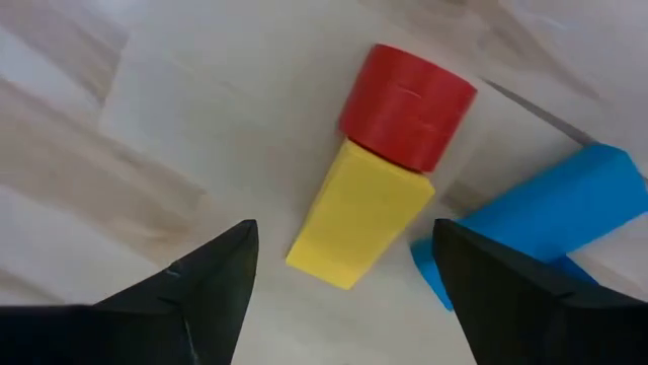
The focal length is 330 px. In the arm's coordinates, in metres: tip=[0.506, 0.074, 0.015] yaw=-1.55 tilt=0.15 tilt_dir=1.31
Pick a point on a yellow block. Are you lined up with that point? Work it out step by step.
Yellow block: pixel (356, 215)
Going straight down, the gripper lands at: (355, 232)
Gap right in the picture ≈ 0.000 m
Gap up in the picture ≈ 0.007 m
Picture right, in the arm's axes = (cos(yaw), sin(yaw)) = (cos(-1.55), sin(-1.55)) = (0.021, -1.000)
Picture up, in the arm's axes = (-sin(yaw), cos(yaw)) = (1.000, 0.021)
Move = gap right * picture right + gap up * picture up = 0.000 * (0.021, -1.000) + 0.007 * (1.000, 0.021) = (0.007, 0.000) m
New position = tip + move = (0.506, 0.074) + (0.007, 0.000) = (0.513, 0.074) m
Length of the move = sqrt(0.007^2 + 0.000^2) = 0.007 m
Lined up (within 0.02 m)? 0.007 < 0.02, so yes
